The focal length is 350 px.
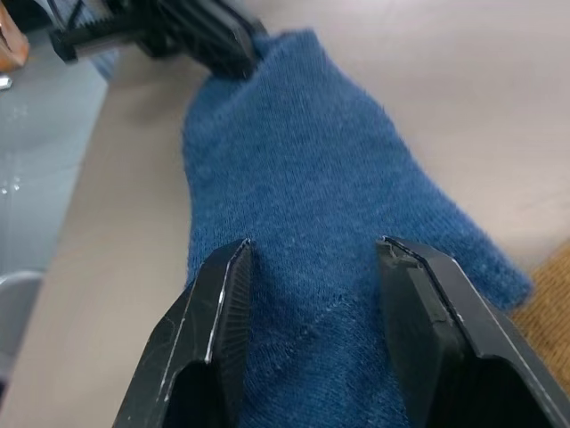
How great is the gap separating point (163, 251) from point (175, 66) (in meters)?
0.108

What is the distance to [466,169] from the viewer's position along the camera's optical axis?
0.402ft

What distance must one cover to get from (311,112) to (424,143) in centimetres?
4.6

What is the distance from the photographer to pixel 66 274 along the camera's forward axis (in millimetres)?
118

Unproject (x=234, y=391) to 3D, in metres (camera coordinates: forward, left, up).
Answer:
(0.068, 0.009, -0.034)

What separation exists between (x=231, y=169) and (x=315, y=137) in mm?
31

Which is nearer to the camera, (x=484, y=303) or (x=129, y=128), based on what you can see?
(x=484, y=303)

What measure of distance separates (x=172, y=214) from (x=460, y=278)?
9.7 cm

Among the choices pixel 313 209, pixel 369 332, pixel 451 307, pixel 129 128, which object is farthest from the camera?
pixel 129 128

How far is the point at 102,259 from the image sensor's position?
0.394ft

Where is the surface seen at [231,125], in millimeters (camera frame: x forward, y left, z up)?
(127, 18, 32)

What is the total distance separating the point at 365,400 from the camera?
0.259 feet

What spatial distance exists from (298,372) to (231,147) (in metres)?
0.076

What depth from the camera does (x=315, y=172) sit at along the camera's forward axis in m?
0.113

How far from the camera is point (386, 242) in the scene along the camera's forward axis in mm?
92

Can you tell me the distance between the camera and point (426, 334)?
2.43 inches

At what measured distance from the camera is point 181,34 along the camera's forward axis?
0.160 metres

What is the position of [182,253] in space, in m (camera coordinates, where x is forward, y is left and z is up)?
(0.120, 0.034, -0.013)

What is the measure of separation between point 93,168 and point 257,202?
0.271 feet

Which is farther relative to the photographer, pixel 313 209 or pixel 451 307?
pixel 313 209

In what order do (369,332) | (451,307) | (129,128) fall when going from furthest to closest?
(129,128) > (369,332) > (451,307)

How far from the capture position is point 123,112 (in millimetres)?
165

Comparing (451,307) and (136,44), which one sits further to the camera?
(136,44)
